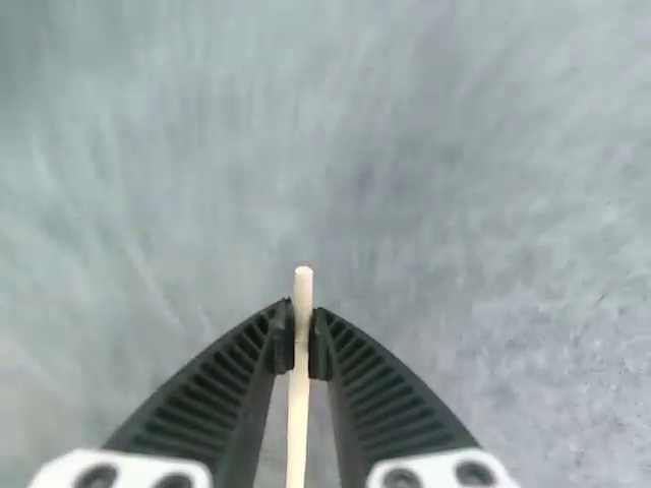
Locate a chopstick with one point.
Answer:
(302, 280)

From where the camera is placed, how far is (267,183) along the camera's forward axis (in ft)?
0.667

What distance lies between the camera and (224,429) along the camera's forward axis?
0.085 metres

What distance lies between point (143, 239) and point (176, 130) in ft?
0.156

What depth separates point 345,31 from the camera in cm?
20.6

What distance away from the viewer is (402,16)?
212mm

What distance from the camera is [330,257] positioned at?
0.212m

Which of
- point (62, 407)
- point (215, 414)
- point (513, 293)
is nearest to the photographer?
point (215, 414)

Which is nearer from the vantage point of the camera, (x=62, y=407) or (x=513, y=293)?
(x=62, y=407)

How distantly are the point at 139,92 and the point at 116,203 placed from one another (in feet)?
0.154

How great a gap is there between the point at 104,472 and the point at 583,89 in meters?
0.261

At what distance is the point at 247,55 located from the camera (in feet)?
0.647

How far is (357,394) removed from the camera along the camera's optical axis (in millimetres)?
98

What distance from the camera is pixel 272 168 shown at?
20.3cm

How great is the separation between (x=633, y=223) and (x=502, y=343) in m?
0.099

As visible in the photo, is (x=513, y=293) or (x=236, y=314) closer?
(x=236, y=314)

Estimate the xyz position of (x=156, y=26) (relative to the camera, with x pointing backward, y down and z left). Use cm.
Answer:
(-18.8, -8.9, 7.3)

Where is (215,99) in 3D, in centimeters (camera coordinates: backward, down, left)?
(-19.6, -6.2, 5.1)
